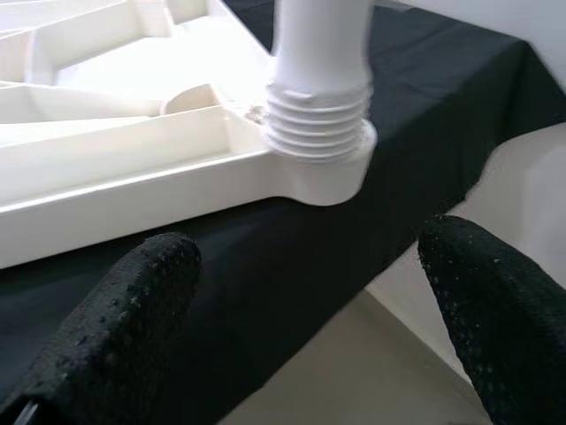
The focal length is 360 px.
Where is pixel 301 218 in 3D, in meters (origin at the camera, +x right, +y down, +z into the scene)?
(0.009, 0.004, 0.206)

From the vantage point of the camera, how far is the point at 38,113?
22.6cm

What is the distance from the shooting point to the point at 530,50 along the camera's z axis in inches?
15.32

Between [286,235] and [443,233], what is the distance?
0.395ft

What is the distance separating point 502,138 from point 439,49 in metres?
0.14

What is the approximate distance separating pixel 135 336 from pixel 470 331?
0.223 feet

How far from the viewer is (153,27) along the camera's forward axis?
356 millimetres

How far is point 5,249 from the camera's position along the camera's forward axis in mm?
164

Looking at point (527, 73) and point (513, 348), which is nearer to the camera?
point (513, 348)

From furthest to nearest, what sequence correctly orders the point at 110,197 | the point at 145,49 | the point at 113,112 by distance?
1. the point at 145,49
2. the point at 113,112
3. the point at 110,197

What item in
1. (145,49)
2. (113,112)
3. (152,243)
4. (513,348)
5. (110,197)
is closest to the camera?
(513,348)

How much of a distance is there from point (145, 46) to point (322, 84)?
250 mm

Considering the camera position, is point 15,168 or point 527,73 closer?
point 15,168

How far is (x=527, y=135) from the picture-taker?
1.412 ft

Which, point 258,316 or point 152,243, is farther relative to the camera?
point 258,316

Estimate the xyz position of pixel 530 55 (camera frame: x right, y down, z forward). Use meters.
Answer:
(0.266, -0.170, 0.389)

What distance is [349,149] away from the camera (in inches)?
7.09

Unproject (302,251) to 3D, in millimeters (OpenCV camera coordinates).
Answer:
(10, 23, 215)

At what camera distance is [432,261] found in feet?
0.30

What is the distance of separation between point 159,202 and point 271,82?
0.08 m

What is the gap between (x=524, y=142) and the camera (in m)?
0.44

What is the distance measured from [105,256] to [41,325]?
0.04 metres

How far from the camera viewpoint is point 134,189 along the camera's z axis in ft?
0.55
